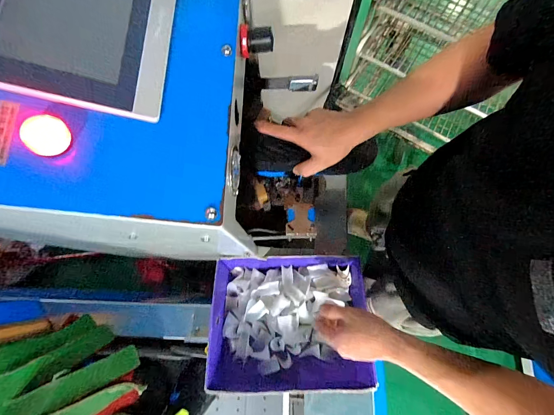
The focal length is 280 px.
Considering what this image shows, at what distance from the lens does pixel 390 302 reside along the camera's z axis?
608mm

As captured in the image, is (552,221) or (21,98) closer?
(21,98)

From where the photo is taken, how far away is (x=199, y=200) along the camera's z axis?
0.259 m

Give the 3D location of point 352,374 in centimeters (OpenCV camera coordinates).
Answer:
(16.3, 36.1, 61.1)

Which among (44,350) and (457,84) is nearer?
(457,84)

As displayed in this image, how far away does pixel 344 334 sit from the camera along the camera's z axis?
1.443 ft

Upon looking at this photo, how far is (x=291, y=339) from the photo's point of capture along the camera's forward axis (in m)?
0.639

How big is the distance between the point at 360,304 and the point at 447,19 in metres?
1.103

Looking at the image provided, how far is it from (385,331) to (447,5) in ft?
3.977

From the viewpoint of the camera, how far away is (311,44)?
1063 millimetres

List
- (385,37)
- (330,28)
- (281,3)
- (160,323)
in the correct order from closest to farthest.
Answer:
1. (160,323)
2. (281,3)
3. (330,28)
4. (385,37)

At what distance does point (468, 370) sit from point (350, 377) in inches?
11.70

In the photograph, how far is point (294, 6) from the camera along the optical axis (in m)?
0.911

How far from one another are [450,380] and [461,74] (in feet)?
1.353

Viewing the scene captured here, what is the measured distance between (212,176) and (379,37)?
1.238 metres

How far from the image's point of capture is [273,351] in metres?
0.631

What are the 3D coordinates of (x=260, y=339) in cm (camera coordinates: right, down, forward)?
(-3.8, 30.0, 64.3)

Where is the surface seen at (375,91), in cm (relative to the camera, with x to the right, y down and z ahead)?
(46.3, -54.4, 132.7)

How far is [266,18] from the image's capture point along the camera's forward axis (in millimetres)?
947

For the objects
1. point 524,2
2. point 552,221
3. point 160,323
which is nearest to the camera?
point 524,2

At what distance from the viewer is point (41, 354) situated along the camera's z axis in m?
0.580

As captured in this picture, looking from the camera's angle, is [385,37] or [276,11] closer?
[276,11]

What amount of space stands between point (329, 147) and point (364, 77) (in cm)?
109.1
